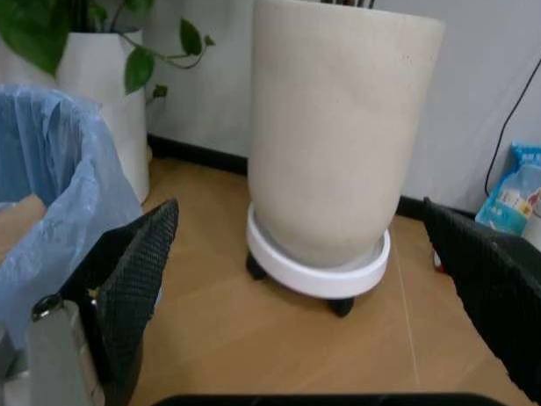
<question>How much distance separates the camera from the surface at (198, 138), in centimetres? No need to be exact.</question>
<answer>121 cm</answer>
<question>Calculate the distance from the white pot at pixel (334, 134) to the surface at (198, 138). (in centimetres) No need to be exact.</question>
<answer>82 cm</answer>
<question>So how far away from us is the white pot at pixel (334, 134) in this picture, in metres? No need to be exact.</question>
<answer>0.51 m</answer>
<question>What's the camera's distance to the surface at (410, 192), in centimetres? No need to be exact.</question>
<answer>106 cm</answer>
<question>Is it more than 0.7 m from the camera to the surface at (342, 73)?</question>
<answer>no</answer>
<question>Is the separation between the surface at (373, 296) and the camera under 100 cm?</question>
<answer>yes</answer>
